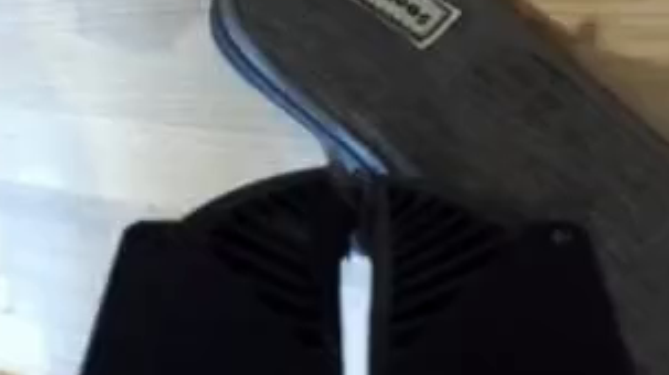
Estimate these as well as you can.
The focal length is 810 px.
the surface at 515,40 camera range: 0.263 m
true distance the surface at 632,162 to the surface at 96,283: 0.322 m
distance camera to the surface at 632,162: 0.249 m
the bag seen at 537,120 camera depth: 0.242 m
